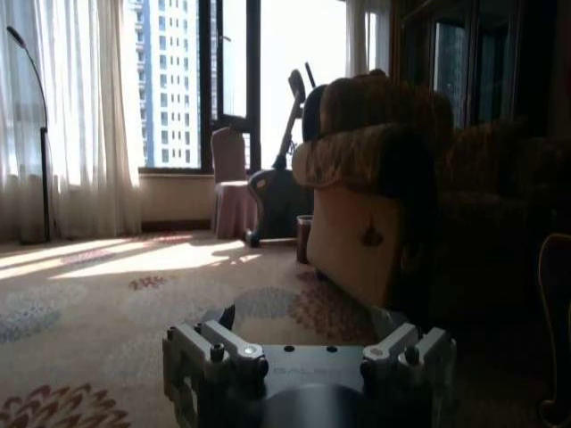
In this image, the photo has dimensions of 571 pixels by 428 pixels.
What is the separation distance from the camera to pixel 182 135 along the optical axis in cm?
337.2

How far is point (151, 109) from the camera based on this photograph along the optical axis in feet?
10.538

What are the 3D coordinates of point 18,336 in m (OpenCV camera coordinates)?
(-1.114, 0.366, 1.179)

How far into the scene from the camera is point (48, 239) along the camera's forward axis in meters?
2.765

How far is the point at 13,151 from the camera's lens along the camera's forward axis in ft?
8.958

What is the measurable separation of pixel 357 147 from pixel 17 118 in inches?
128.76

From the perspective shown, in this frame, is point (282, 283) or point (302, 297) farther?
point (282, 283)

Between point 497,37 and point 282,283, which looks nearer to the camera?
point 282,283

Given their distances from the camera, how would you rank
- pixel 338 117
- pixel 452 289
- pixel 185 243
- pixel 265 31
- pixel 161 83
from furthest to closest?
pixel 265 31 → pixel 161 83 → pixel 185 243 → pixel 338 117 → pixel 452 289

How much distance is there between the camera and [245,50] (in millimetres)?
3522

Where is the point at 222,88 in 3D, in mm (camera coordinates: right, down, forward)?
(-808, -1152, 3453)

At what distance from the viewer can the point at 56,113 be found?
278.8cm

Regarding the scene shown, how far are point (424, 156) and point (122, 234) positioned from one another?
9.844ft

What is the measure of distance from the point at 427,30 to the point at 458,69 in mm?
524

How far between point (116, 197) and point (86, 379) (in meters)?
2.395

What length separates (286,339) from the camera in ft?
3.959

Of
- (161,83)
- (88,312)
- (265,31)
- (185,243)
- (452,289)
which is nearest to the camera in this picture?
(452,289)

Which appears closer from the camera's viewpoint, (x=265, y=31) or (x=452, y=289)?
(x=452, y=289)

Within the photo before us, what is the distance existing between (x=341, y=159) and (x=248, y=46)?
275.2cm

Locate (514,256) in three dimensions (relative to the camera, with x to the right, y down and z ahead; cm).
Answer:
(101.7, 13.3, 131.1)

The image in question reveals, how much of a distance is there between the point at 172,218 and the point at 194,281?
5.577 feet

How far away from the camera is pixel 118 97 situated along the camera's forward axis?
2.923 metres

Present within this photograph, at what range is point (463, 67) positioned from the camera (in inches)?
114.63
